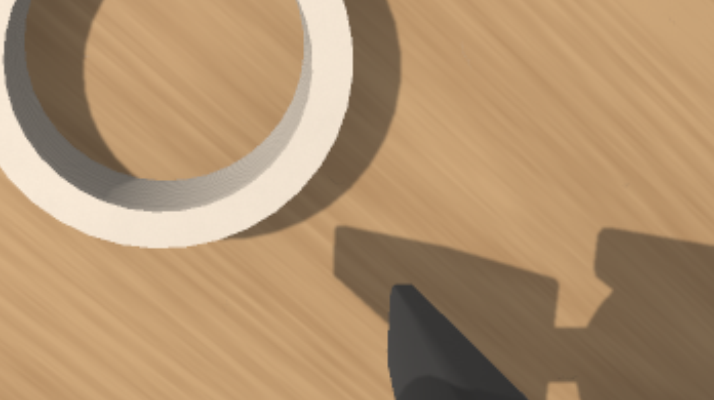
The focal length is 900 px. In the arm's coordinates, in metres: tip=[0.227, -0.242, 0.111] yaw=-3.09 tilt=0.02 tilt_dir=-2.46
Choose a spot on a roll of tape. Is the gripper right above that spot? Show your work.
Roll of tape: pixel (95, 183)
Spot straight below the gripper: (195, 127)
Gap right in the picture: about -0.027 m
Gap up in the picture: about -0.011 m
Picture right, in the arm's axes = (cos(yaw), sin(yaw)) = (cos(-3.09), sin(-3.09)) = (-0.999, -0.052)
Picture up, in the arm's axes = (-sin(yaw), cos(yaw)) = (0.052, -0.999)
Move = gap right * picture right + gap up * picture up = -0.027 * (-0.999, -0.052) + (-0.011) * (0.052, -0.999) = (0.026, 0.012) m
Target = tip + move = (0.227, -0.242) + (0.026, 0.012) = (0.253, -0.230) m
Distance to move = sqrt(0.026^2 + 0.012^2) = 0.029 m
Lined up (within 0.02 m)? 0.029 >= 0.02, so no
